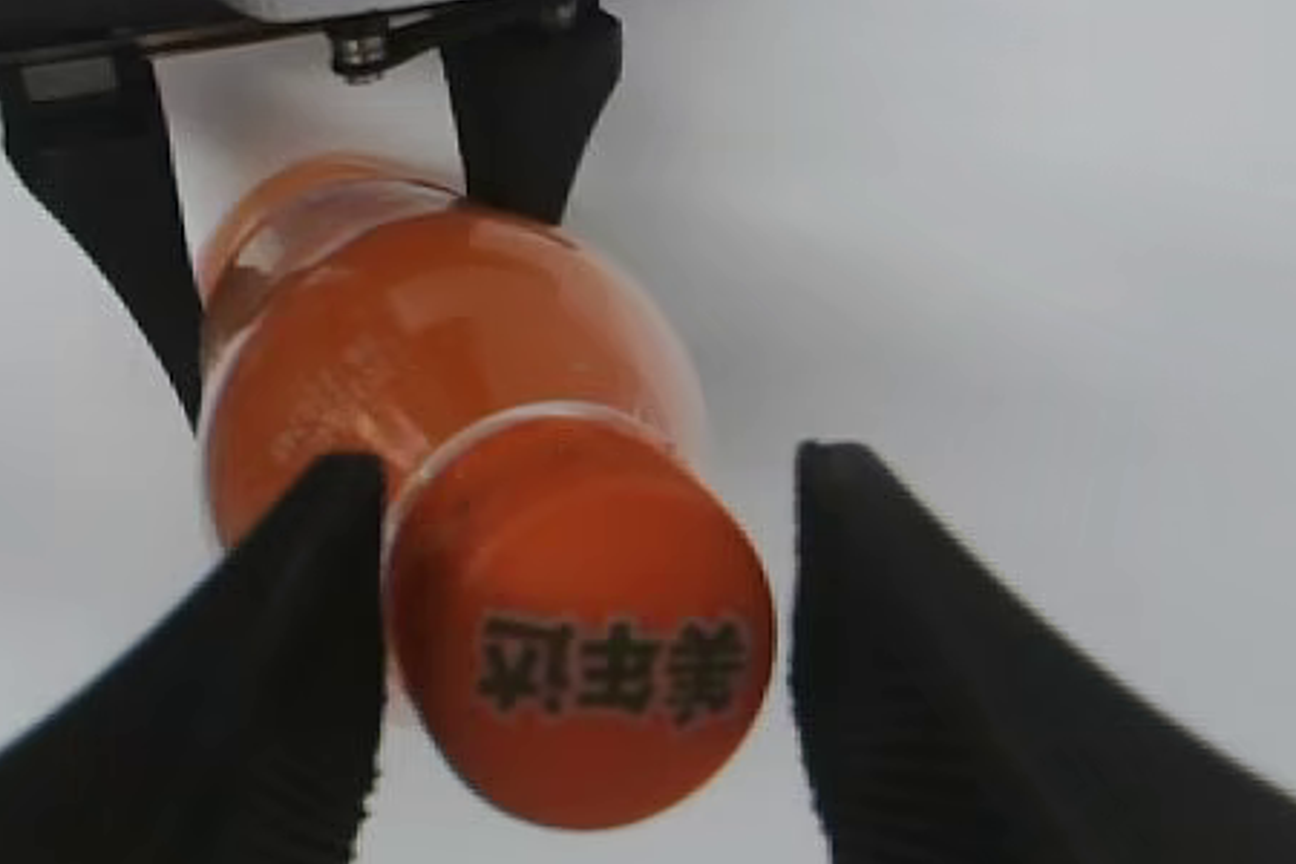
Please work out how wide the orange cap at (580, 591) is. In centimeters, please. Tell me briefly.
The orange cap at (580, 591) is approximately 2.8 centimetres in width.
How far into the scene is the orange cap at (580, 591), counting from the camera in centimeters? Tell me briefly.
The estimated depth of the orange cap at (580, 591) from the camera is 10.6 centimetres.
